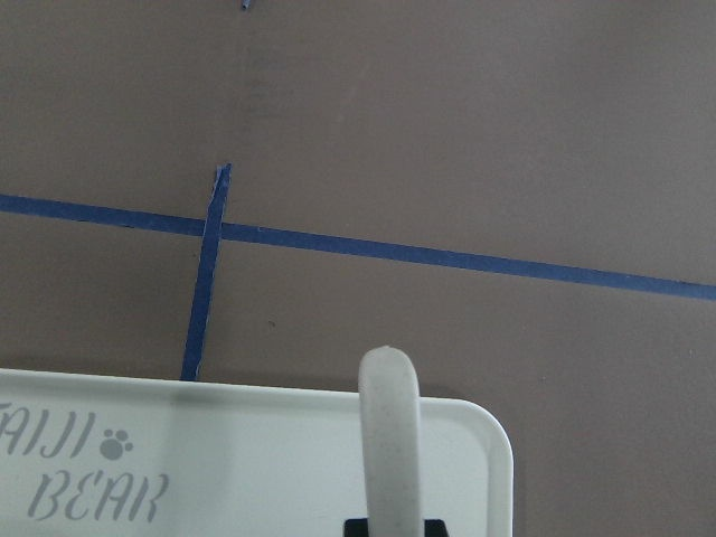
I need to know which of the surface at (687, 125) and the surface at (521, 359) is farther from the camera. The surface at (687, 125) is deeper.
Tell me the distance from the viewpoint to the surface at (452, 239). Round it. Looks like 0.32 m.
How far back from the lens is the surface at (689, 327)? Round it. Maybe 0.33 m.
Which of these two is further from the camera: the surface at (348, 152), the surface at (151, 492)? The surface at (348, 152), by depth.
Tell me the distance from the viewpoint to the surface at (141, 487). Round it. Roughly 0.27 m from the viewpoint.
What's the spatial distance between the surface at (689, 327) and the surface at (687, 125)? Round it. Roughly 0.14 m in a straight line.
